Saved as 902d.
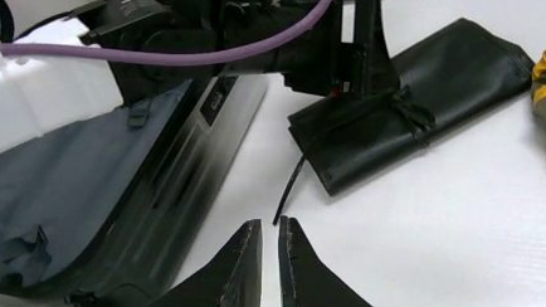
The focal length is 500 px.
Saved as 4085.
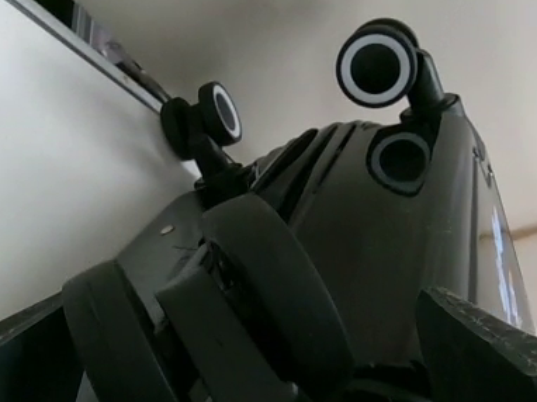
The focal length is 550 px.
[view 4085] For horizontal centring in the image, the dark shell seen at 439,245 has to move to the left.
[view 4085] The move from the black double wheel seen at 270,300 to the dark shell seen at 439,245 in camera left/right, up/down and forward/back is 7.0 cm right, 0.8 cm up and 11.8 cm forward.
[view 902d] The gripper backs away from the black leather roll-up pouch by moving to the left.
